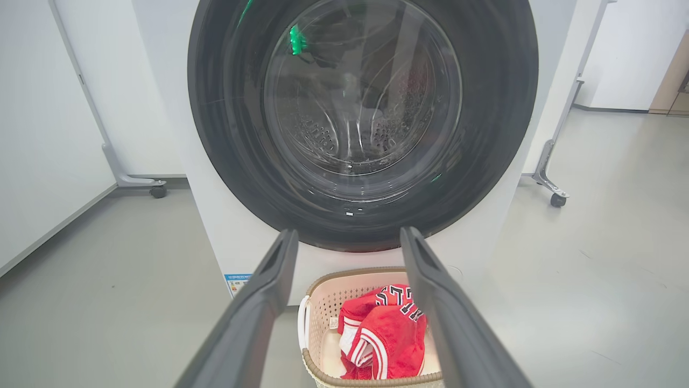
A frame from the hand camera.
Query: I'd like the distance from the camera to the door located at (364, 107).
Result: 436 mm
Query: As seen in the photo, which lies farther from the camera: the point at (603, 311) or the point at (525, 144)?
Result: The point at (603, 311)
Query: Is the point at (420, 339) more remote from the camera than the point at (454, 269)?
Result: No
